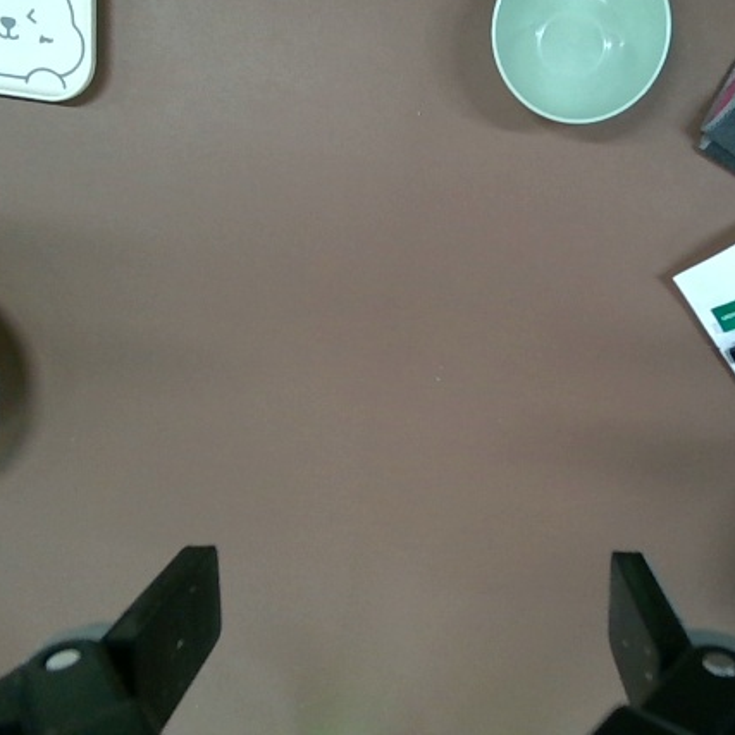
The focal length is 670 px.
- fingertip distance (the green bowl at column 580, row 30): 43.3 cm
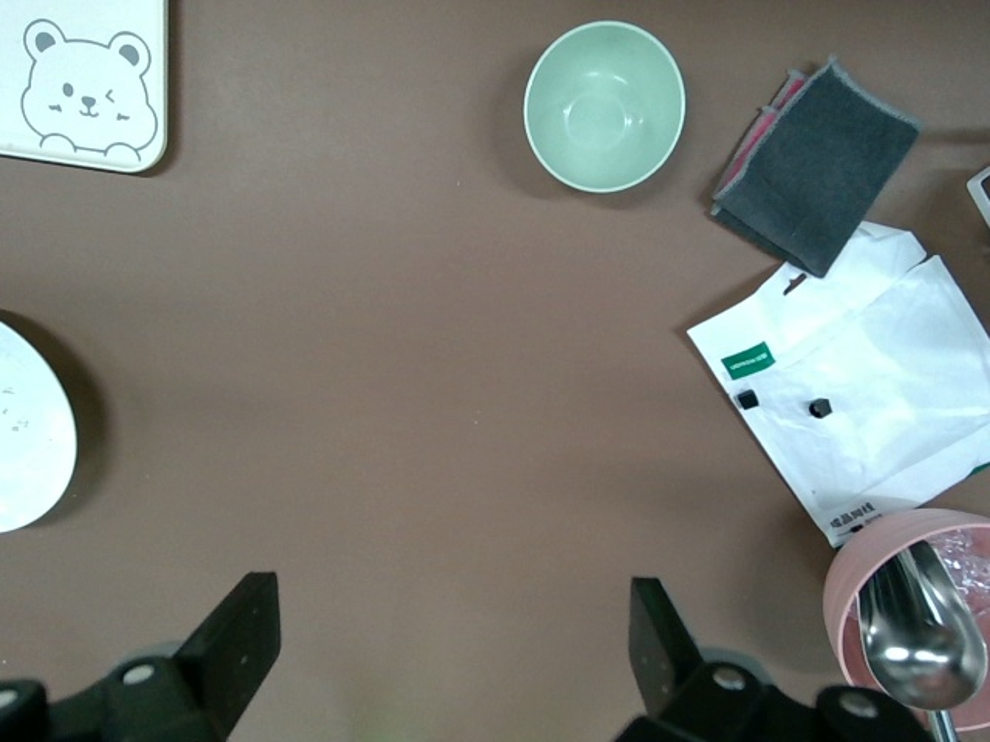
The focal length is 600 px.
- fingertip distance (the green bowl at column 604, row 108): 43.2 cm
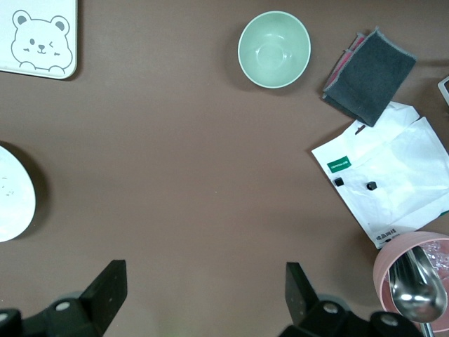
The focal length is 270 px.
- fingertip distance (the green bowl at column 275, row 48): 43.6 cm
